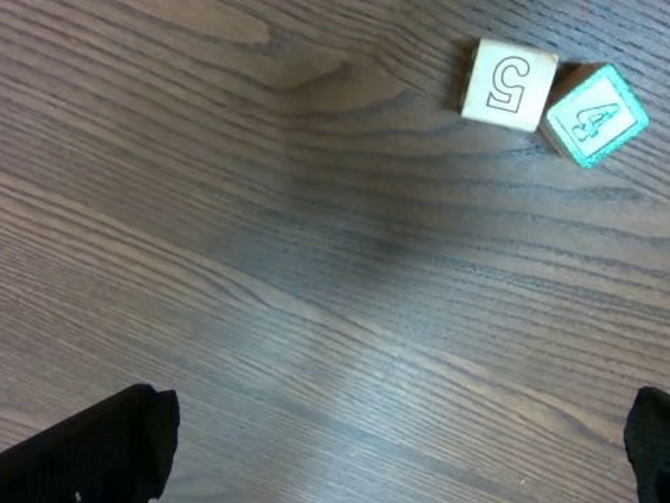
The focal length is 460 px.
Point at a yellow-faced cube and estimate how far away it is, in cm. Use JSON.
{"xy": [514, 69], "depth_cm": 17.2}
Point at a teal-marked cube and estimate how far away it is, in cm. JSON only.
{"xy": [595, 118], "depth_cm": 17.4}
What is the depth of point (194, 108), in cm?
22.0
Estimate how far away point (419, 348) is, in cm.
25.4
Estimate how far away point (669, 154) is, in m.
0.20
